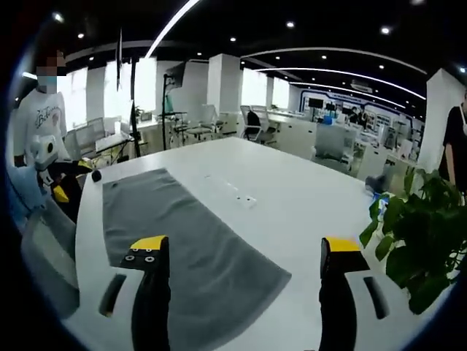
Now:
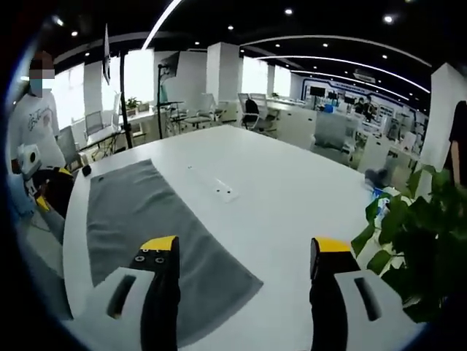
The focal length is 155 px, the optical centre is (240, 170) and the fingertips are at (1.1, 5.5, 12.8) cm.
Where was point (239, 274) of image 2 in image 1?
[270, 269]
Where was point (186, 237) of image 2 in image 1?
[214, 239]
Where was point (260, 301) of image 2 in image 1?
[291, 291]
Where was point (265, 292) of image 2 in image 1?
[293, 283]
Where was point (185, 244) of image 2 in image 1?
[215, 246]
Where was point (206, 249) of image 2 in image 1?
[236, 249]
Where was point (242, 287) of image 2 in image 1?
[273, 280]
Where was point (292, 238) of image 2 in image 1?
[308, 238]
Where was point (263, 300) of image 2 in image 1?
[292, 289]
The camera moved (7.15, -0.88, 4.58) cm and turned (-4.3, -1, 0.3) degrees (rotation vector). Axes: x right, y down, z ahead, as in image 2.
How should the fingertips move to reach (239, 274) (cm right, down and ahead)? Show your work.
Match in image 1: (270, 269)
Lens distortion: too large to triangulate
Depth by eye ≈ 25.1 cm
Right of the camera ≈ -0.2 cm
Down from the camera ≈ 20.2 cm
Offset = (right, down, depth) - fingertips = (-0.2, 20.2, 25.1) - (1.1, 5.5, 12.8) = (-1.3, 14.7, 12.3) cm
Between the fingers? no
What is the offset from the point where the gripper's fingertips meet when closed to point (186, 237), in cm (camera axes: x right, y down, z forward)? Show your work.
Match in image 1: (214, 239)
Lens distortion: too large to triangulate
Depth by eye ≈ 32.1 cm
Right of the camera ≈ -12.7 cm
Down from the camera ≈ 15.5 cm
Offset = (right, down, depth) - fingertips = (-12.7, 15.5, 32.1) - (1.1, 5.5, 12.8) = (-13.8, 10.0, 19.3) cm
Between the fingers? no
